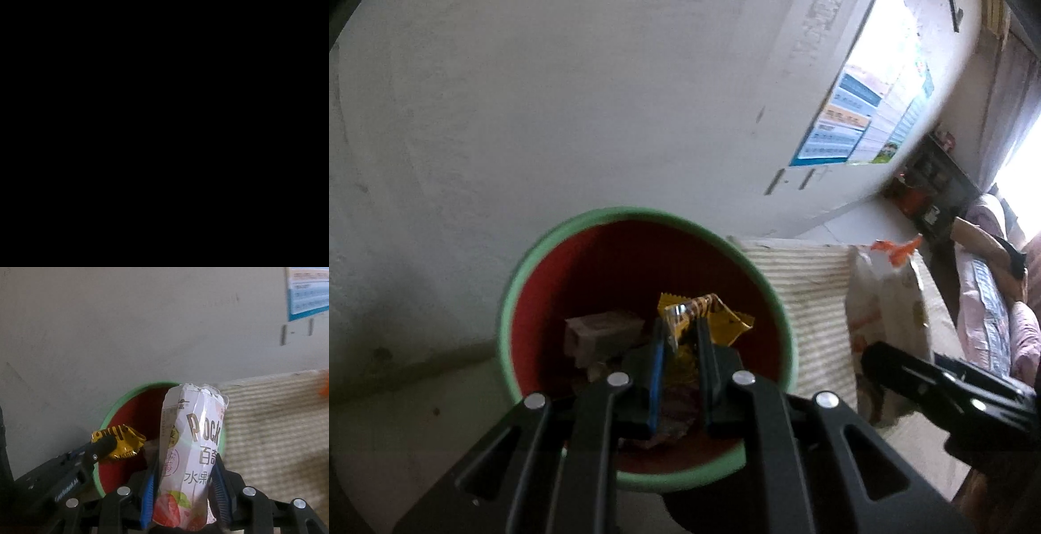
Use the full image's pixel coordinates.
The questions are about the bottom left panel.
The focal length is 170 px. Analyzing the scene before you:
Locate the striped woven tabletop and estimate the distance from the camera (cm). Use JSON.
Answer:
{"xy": [283, 410], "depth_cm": 22.5}

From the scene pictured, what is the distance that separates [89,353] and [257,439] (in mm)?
388

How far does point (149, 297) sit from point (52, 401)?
374mm

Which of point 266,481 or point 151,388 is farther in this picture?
point 151,388

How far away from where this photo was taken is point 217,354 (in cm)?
47.5

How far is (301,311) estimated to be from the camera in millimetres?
405

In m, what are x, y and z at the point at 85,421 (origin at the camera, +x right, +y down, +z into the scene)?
(-0.253, 0.061, 0.510)

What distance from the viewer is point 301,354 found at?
55.1 cm

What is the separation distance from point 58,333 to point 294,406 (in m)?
0.48

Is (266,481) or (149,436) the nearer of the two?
(266,481)

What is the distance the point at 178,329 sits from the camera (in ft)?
1.30

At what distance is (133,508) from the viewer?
0.218 feet

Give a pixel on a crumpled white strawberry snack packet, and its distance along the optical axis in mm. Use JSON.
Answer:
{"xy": [193, 452], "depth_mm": 89}

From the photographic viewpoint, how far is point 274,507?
0.06 m

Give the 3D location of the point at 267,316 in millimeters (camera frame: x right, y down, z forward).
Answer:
(297, -264, 410)

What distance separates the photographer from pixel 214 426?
0.325 ft

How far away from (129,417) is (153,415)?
0.174ft

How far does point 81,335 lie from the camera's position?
338mm

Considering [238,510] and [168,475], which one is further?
[168,475]
